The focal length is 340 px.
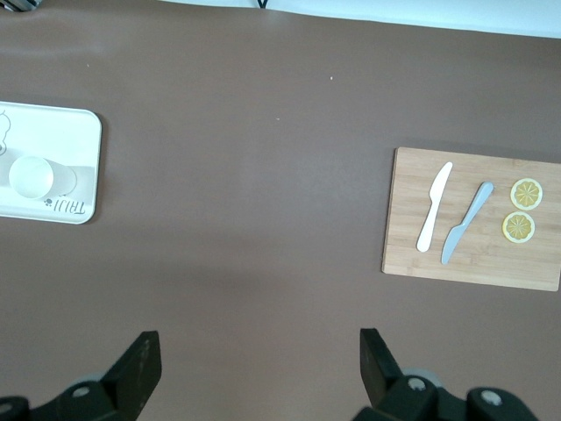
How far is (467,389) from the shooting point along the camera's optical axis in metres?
0.653

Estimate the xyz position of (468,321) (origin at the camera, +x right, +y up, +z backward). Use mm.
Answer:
(359, -211, -649)

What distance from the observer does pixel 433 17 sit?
62.7 centimetres

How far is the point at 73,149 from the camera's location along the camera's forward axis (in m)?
0.653

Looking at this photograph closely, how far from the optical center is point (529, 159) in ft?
2.089

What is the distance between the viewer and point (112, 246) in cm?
66.1

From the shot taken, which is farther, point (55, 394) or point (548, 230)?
point (55, 394)

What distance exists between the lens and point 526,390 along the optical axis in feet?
2.131

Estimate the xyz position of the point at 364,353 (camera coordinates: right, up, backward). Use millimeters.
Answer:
(34, -59, -141)

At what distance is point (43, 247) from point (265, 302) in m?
0.451

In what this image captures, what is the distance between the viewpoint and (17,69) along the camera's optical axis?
25.70 inches

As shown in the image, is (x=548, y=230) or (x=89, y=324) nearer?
(x=548, y=230)

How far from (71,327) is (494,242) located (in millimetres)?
835

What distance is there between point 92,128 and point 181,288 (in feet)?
1.157

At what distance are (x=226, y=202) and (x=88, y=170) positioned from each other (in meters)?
0.275

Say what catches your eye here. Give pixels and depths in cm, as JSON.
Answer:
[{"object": "tray", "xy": [60, 132], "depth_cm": 65.2}, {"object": "wooden board", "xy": [473, 262], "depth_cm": 63.3}]

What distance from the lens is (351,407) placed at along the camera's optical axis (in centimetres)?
66.0
